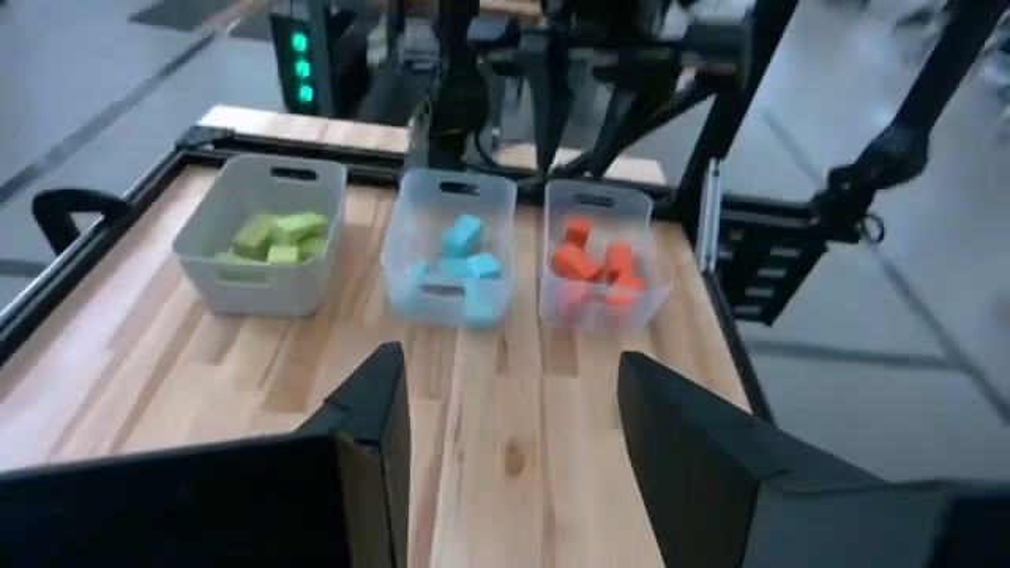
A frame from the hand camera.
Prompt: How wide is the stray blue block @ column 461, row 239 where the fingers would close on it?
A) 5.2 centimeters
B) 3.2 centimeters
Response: A) 5.2 centimeters

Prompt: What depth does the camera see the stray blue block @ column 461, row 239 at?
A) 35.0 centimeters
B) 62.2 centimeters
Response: B) 62.2 centimeters

